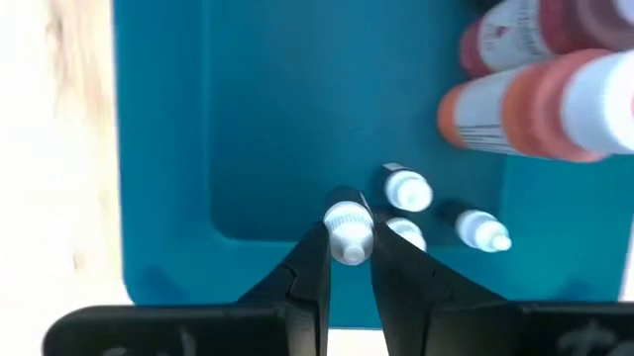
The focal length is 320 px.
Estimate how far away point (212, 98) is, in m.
0.171
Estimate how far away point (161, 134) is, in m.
0.133
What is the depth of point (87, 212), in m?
0.180
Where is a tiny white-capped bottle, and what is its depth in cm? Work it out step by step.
Position in the image: (349, 222)
Edge pixels: (328, 230), (372, 219)
Size in pixels = sqrt((372 - 328)**2 + (230 - 219)**2) = 45 px
Real size ~ 1.4 cm
Depth = focal length * real size / size in pixels = 320 * 1.4 / 45 = 10.0 cm
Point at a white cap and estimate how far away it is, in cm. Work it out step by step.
Position in the image: (597, 115)
Edge pixels: (597, 58), (597, 151)
Size in pixels = 151 - 58 = 93 px
Real size ~ 2.6 cm
Depth = focal length * real size / size in pixels = 320 * 2.6 / 93 = 8.9 cm
